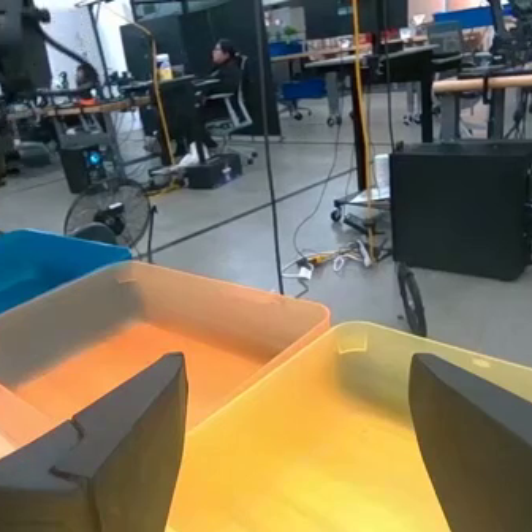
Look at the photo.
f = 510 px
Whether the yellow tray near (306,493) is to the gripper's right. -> yes
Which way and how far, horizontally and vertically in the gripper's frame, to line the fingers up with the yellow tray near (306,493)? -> right: 2.0 cm, down: 16.0 cm
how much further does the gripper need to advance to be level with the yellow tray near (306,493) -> 14.1 cm
